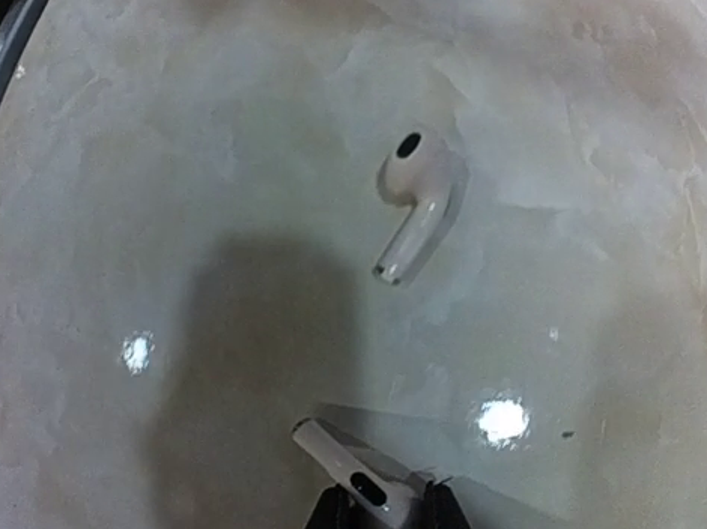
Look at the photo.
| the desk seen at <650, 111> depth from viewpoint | 11.4cm |
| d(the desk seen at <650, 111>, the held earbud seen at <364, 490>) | 11.4cm |
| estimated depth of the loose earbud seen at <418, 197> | 10.7cm |
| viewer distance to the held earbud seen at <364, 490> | 9.2cm |
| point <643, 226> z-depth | 10.8cm |
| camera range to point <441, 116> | 11.8cm |
